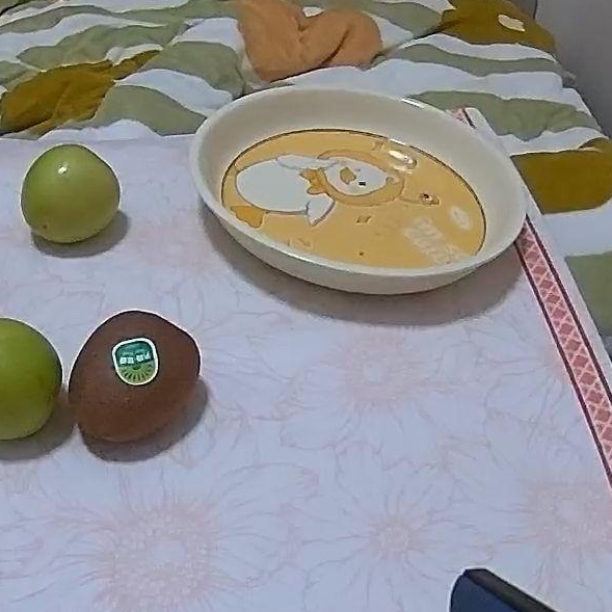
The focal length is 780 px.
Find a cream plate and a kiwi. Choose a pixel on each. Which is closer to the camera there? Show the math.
Cream plate: pixel (351, 191), depth ~ 46.6 cm
Kiwi: pixel (132, 383), depth ~ 32.4 cm
Comparison: 32.4 < 46.6
Closer: kiwi
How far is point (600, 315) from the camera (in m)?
0.600
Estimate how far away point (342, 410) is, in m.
0.361
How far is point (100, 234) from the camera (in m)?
0.442
